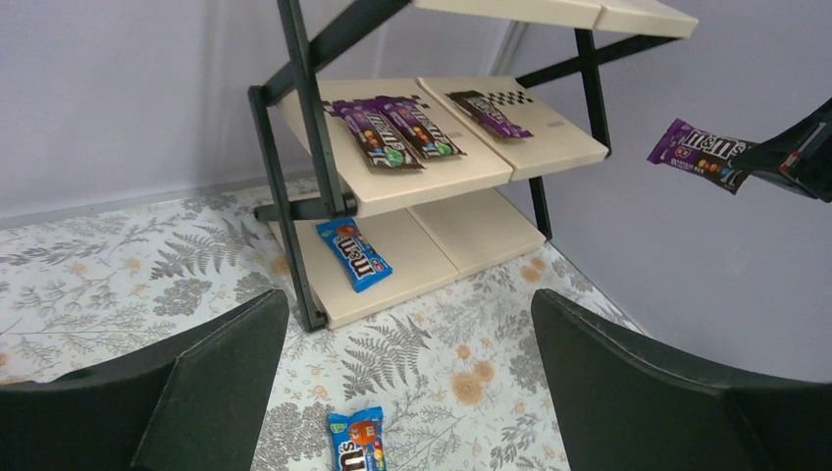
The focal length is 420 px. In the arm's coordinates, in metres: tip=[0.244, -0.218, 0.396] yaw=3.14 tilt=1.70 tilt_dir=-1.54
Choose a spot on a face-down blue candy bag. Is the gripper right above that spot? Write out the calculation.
Face-down blue candy bag: at (356, 431)
Where the gripper would land: below the image
Gap right in the image ~ 0.041 m
Gap up in the image ~ 0.103 m
Image right, in the arm's axes = (cos(yaw), sin(yaw)) = (cos(3.14), sin(3.14)) = (-1.000, 0.002)
Image up, in the arm's axes = (-sin(yaw), cos(yaw)) = (-0.002, -1.000)
Move = gap right * image right + gap up * image up = 0.041 * (-1.000, 0.002) + 0.103 * (-0.002, -1.000) = (-0.041, -0.103) m
New position = tip + move = (0.244, -0.218) + (-0.041, -0.103) = (0.203, -0.321) m
Length of the move = sqrt((-0.041)**2 + (-0.103)**2) = 0.111 m
Lined up (within 0.02 m)? 0.111 >= 0.02, so no
